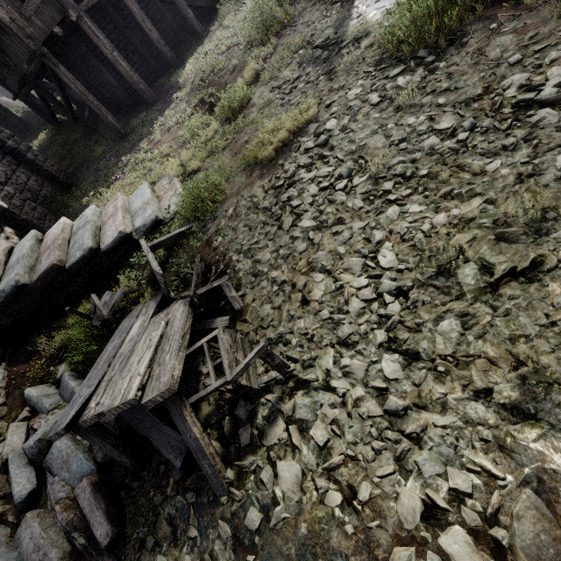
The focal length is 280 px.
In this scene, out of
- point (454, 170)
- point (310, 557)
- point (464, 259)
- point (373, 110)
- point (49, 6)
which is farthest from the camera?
point (49, 6)

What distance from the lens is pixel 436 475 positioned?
6.57 feet

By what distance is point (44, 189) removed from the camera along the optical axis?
12000 millimetres

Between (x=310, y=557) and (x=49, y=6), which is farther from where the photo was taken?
(x=49, y=6)

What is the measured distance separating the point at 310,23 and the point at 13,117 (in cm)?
2470

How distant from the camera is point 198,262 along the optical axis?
12.9 feet

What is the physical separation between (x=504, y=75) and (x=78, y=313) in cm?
679

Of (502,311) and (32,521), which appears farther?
(32,521)

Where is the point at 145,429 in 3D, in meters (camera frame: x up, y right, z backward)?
(-1.80, -1.63, -3.40)

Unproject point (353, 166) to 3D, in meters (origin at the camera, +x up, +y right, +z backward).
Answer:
(1.62, 1.04, -3.97)

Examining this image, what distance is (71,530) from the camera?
10.6 feet

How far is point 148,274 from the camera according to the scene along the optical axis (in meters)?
5.75

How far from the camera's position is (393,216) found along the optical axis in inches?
127

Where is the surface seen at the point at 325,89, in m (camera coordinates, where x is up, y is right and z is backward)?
(3.71, 0.88, -5.46)

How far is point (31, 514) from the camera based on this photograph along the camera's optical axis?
10.8ft

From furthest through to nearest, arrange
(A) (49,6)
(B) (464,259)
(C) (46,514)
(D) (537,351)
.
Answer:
(A) (49,6) → (C) (46,514) → (B) (464,259) → (D) (537,351)

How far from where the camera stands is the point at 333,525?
86.0 inches

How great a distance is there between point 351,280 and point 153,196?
249 inches

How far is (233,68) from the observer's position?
9.67 meters

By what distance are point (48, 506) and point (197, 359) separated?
2467 mm

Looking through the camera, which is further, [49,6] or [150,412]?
[49,6]

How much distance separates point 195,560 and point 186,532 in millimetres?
245

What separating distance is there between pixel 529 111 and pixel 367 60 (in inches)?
131
